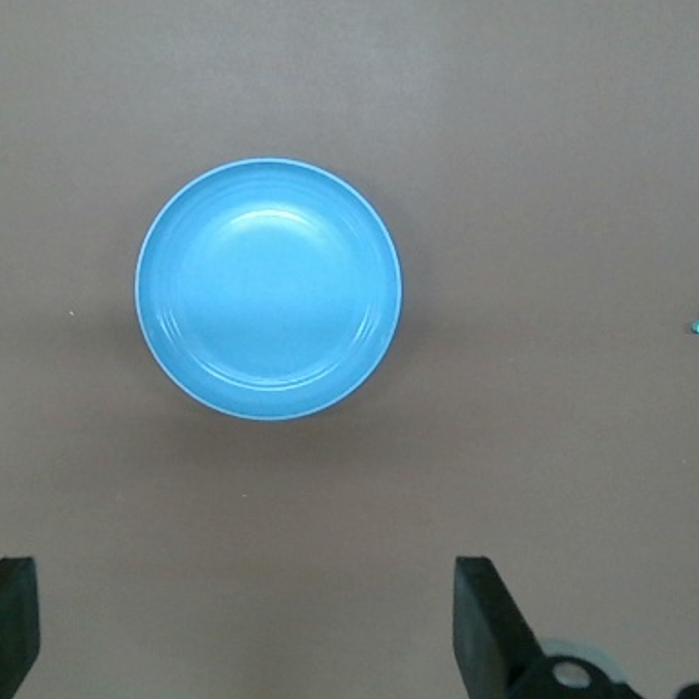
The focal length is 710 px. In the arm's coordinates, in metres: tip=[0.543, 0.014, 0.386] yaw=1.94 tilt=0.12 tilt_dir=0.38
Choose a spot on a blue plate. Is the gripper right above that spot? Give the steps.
Blue plate: pixel (269, 269)
Going straight down, the gripper lands at: (277, 279)
Offset right in the picture ≈ -0.007 m
Offset up in the picture ≈ 0.008 m
Picture right, in the arm's axes = (cos(yaw), sin(yaw)) = (cos(1.94), sin(1.94)) = (-0.361, 0.933)
Picture up, in the arm's axes = (-sin(yaw), cos(yaw)) = (-0.933, -0.361)
Move = offset right × picture right + offset up × picture up = -0.007 × (-0.361, 0.933) + 0.008 × (-0.933, -0.361) = (-0.005, -0.009) m
Target = tip + move = (0.543, 0.014) + (-0.005, -0.009) = (0.538, 0.005) m
Length of the move = √((-0.005)² + (-0.009)²) = 0.010 m
Lined up (within 0.02 m)? 0.010 < 0.02, so yes
